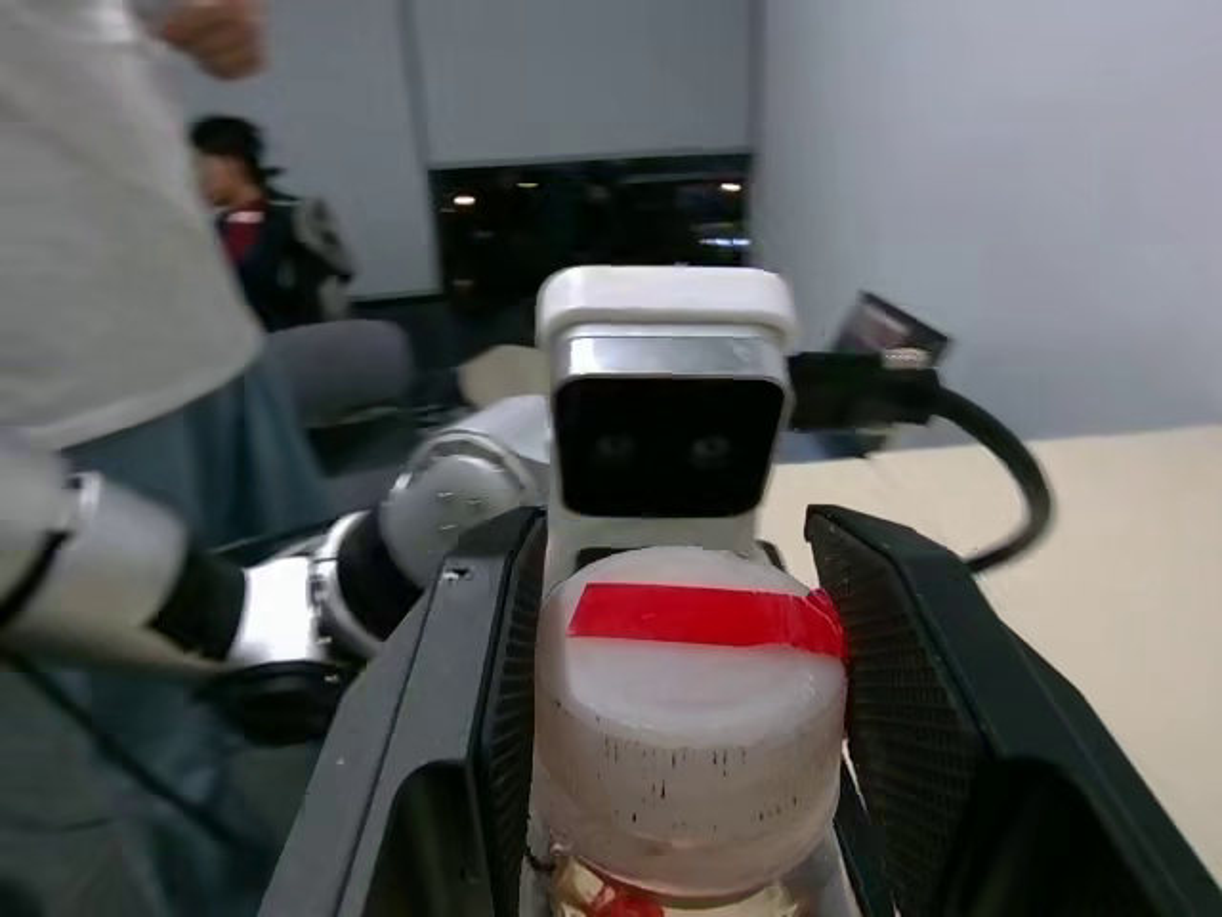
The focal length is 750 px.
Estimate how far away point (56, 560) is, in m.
0.253
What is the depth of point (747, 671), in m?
0.083
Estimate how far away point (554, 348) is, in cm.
13.3
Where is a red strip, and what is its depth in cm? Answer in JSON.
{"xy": [655, 612], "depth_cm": 9.0}
